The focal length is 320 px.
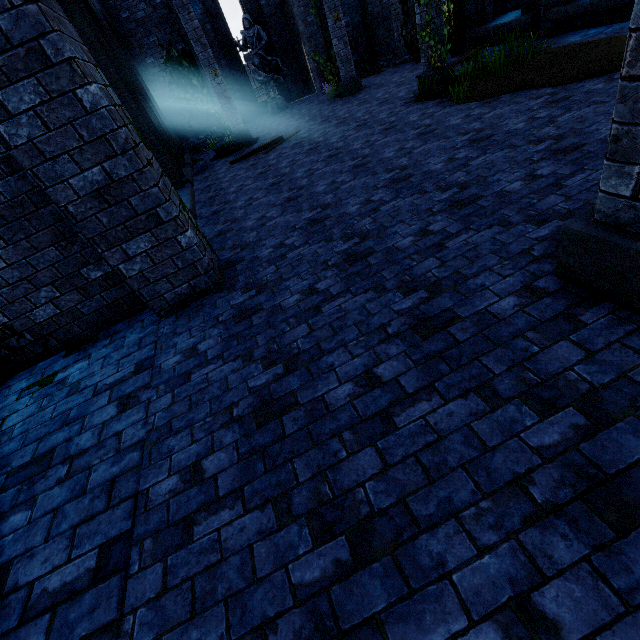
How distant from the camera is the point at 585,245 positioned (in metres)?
2.21

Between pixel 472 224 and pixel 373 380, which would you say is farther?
pixel 472 224

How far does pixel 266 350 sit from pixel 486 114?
20.4 ft

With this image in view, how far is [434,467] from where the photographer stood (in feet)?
6.16

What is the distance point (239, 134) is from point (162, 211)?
1085 cm

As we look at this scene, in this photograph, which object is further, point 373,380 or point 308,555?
point 373,380

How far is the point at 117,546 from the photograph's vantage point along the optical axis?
7.29ft

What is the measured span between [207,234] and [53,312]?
2.93 m

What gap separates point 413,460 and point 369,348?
1.00 m

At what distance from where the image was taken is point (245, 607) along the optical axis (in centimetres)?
169

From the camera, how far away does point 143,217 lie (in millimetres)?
3682

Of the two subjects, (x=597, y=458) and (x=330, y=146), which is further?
(x=330, y=146)

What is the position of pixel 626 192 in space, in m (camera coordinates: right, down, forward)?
(1.83, -0.76, 1.91)

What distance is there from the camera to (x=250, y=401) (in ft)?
9.00

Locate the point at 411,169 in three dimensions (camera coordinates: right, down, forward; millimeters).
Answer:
(1509, -2482, 5277)

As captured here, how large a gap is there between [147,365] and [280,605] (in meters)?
2.93

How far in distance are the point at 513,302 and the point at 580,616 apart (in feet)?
6.27

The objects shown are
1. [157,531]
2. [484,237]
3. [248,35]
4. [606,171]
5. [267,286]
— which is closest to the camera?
[606,171]

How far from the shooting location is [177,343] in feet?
12.5

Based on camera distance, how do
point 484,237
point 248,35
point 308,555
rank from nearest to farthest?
point 308,555
point 484,237
point 248,35

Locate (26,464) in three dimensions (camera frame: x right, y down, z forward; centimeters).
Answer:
(-292, 144, 319)

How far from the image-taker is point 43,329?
4.45 metres

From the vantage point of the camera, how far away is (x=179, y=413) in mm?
2930
